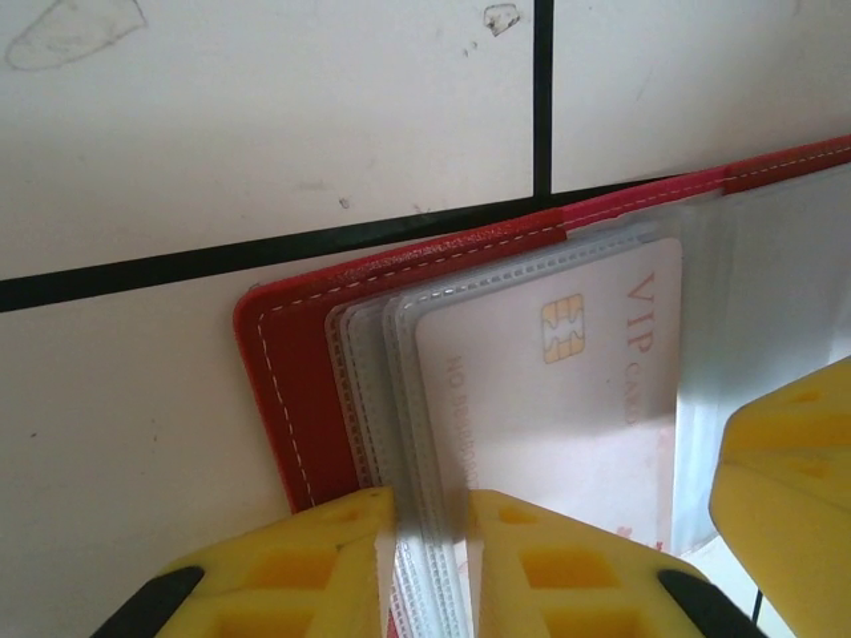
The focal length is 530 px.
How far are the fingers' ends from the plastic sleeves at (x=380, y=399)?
Around 2.5 centimeters, I'd say.
